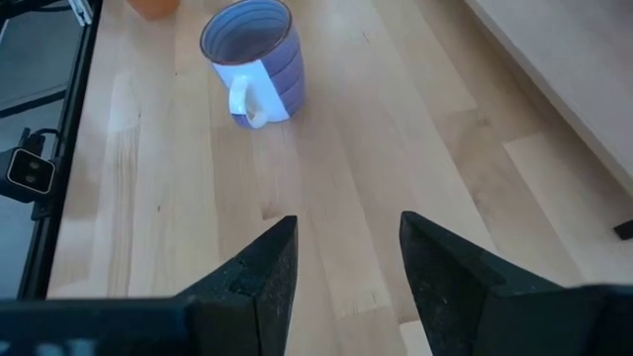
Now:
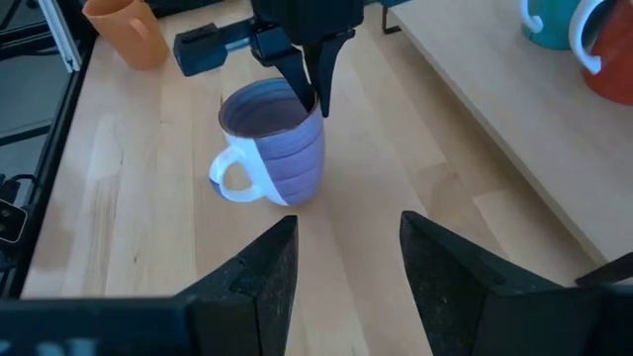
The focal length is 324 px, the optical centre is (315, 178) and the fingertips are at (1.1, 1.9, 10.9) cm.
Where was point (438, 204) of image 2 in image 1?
[466, 150]
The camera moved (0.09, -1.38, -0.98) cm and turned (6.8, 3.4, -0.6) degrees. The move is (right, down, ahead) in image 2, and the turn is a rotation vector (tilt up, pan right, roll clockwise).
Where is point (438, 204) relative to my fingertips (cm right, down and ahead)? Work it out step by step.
Match in image 1: (466, 150)
Lens distortion: small
Without the rotation = (466, 150) rotated by (-6.8, -3.4, 0.6) degrees = (443, 190)
Disparity in y = 190 − 204 = -14 px
Pixels from centre = 190 − 178 = 12 px
Depth = (focal length × move down − pixels from centre × move ahead) ÷ disparity = (324 × (-1.38) − 12 × (-0.98)) ÷ (-14) = (-447.12 − (-11.76)) ÷ (-14) = -435.36 ÷ (-14) = 31.1 cm
Right of the camera = (x − centre x) × depth ÷ focal length = (438 − 315) × 31.1 ÷ 324 = 11.8 cm
Down from the camera = (y − centre y) × depth ÷ focal length = (204 − 178) × 31.1 ÷ 324 = 2.5 cm
Offset = (right, down, depth) − fingertips = (11.8, 2.5, 31.1) − (1.1, 1.9, 10.9) = (10.7, 0.6, 20.2) cm
Between the fingers? no
